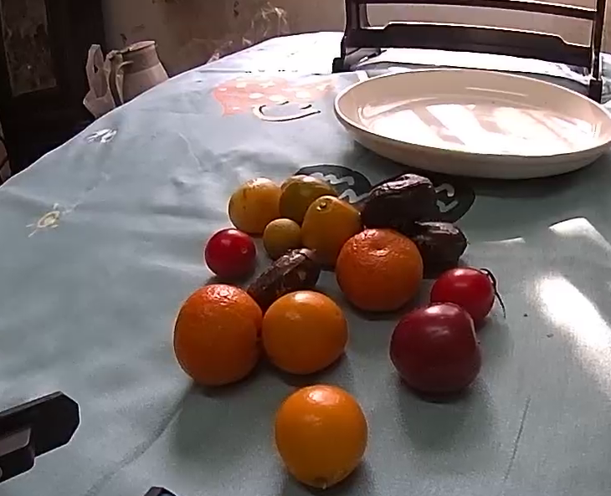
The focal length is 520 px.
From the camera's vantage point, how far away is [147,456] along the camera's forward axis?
0.199 metres

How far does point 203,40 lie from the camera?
1.534 m

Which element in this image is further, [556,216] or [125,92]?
[125,92]

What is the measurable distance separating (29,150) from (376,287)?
78.81 inches

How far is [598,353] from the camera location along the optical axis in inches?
8.14

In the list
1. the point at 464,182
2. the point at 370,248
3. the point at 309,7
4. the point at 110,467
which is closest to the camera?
the point at 110,467

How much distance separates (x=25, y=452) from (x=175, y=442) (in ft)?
0.295

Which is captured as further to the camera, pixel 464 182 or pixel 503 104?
pixel 503 104

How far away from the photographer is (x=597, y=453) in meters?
0.163

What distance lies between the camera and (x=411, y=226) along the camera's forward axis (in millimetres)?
282

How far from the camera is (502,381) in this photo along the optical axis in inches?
8.17

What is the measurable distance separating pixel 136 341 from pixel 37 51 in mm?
1757

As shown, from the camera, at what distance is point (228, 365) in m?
0.221

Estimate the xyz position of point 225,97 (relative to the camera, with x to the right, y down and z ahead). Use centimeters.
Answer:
(-10.1, -18.5, 61.0)

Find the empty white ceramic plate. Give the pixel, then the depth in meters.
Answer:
(479, 122), 0.468 meters

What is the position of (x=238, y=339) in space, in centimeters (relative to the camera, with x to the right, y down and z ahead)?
(-2.9, 3.9, 22.0)

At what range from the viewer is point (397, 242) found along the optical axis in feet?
0.846

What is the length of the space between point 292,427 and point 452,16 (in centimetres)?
127.1
